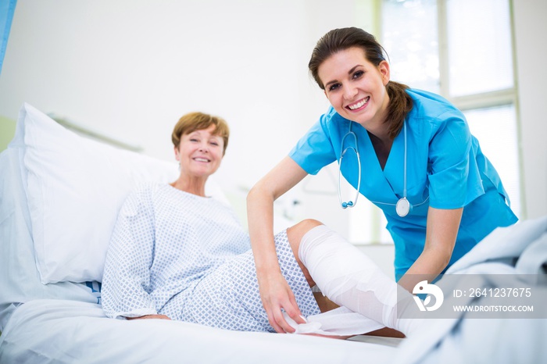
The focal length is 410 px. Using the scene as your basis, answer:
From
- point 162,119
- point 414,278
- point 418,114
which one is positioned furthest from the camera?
point 162,119

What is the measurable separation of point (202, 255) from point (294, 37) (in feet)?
8.07

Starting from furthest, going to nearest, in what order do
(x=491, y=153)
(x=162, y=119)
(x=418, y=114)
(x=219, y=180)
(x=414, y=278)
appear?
(x=491, y=153) > (x=219, y=180) > (x=162, y=119) > (x=418, y=114) > (x=414, y=278)

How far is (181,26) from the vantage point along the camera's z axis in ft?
6.98

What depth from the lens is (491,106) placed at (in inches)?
127

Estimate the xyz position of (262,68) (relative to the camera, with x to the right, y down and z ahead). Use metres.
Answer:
(-0.07, -0.78, 2.79)

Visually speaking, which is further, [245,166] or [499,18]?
[499,18]

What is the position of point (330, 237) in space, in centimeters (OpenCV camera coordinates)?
(13, 12, 89)

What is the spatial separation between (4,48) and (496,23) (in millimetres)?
3432

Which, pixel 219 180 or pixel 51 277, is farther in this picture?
pixel 219 180

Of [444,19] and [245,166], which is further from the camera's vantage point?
[444,19]

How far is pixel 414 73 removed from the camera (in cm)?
346

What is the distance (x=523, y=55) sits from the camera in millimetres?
2879

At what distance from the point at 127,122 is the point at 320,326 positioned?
52.3 inches

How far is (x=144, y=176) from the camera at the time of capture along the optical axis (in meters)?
1.46

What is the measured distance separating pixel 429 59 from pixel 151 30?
8.03ft

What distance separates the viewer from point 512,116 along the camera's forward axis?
3.15 metres

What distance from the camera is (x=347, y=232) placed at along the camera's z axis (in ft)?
10.4

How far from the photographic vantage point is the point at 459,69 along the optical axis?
338 centimetres

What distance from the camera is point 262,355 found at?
25.5 inches

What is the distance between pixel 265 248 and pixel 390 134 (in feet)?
1.46

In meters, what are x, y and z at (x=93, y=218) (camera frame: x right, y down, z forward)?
(-0.52, 0.10, 1.17)

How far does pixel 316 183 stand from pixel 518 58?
171 cm
